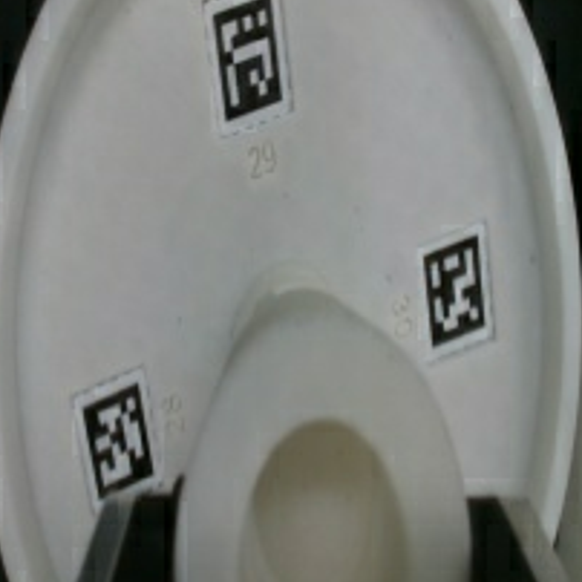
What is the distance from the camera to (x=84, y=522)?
6.57 inches

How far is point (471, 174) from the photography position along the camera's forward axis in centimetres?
16.9

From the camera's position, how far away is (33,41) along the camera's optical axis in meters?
0.14

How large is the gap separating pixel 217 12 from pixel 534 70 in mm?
109

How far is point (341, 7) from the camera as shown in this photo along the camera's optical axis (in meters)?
0.16

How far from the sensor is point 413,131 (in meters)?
0.17

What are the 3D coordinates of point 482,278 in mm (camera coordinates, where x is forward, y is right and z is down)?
(173, 72, -3)

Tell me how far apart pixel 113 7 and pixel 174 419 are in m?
0.08

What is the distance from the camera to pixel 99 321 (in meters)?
0.16

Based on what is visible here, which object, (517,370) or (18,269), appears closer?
(18,269)

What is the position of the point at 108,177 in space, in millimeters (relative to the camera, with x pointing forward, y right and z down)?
(156, -63, -22)

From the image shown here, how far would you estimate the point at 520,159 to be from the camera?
0.17 m

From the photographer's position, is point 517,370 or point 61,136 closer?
point 61,136

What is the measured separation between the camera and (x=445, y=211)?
0.17 meters

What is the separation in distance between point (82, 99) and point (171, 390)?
0.06m

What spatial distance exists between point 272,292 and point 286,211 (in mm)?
17

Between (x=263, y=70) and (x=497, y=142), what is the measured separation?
0.284ft

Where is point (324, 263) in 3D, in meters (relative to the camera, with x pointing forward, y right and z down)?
(0.167, 0.012, -0.006)

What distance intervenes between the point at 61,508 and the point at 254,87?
111 mm

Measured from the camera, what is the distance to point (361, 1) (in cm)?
16.0
